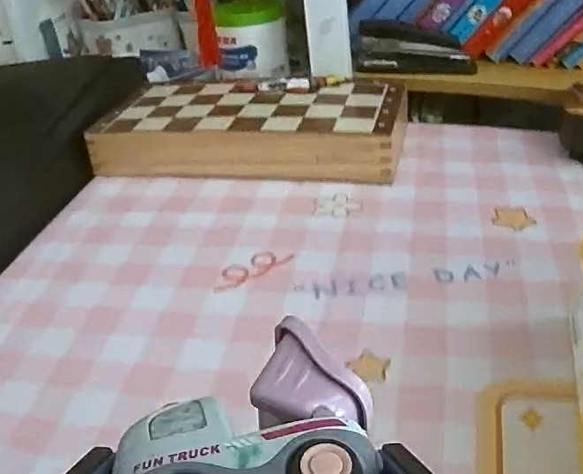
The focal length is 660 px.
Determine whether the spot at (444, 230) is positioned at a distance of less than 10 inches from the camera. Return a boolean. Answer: false
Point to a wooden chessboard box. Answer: (249, 131)
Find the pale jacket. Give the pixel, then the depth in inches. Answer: The camera can't see the pale jacket from here.
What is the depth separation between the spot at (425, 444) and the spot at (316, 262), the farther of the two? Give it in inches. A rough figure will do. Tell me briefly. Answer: The extra depth of the spot at (316, 262) over the spot at (425, 444) is 6 inches.
